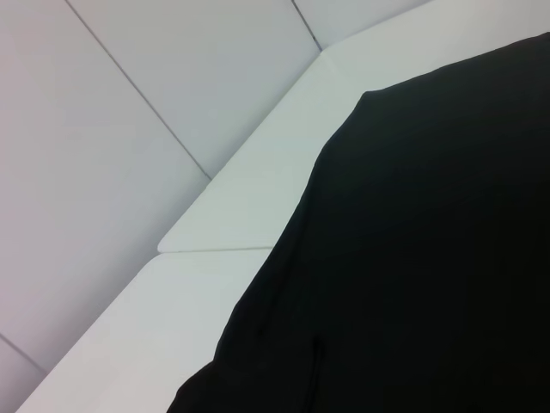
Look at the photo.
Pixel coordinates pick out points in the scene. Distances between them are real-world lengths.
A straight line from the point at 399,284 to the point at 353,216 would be 0.127 meters long.
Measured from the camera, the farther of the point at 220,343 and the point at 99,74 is the point at 99,74.
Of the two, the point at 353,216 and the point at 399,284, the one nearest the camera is the point at 399,284.
